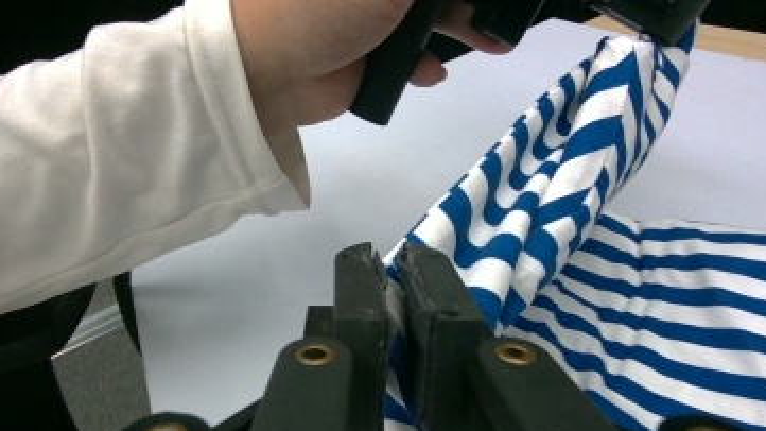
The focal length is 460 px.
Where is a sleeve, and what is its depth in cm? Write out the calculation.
Pixel: (83, 162)
Endpoints: (30, 65), (108, 274)
Span in the image = √((108 - 30)² + (274 - 65)²) = 223 px
Physical span ≈ 9.8 cm
Depth = focal length × physical span / span in the image = 460 × 9.8 / 223 = 20.2 cm
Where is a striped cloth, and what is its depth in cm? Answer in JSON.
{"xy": [652, 302], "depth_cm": 21.3}
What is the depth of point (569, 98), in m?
0.19
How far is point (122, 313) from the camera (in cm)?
30.7
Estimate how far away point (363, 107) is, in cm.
21.5
